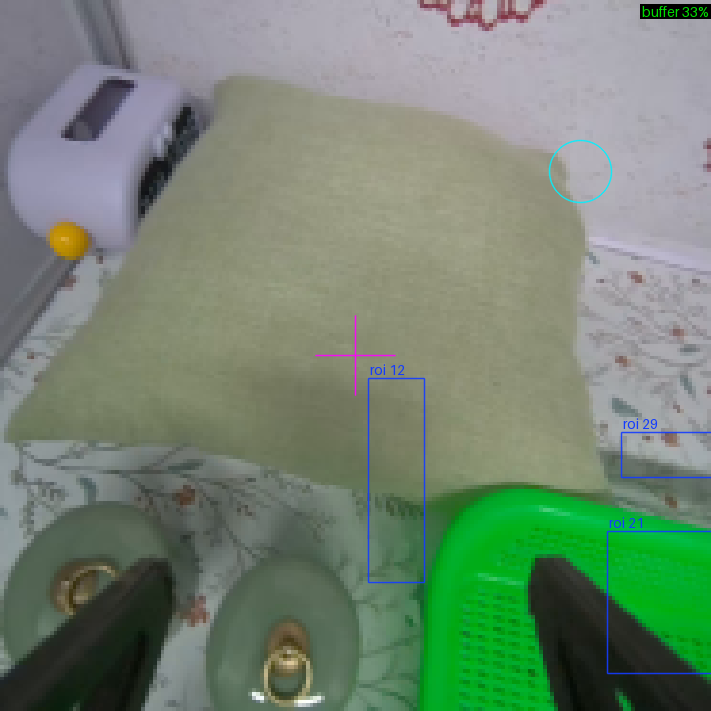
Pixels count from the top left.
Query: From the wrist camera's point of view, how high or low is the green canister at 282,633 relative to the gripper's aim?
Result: Down by 11.9 centimeters.
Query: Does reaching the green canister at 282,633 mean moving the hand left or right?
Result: Left.
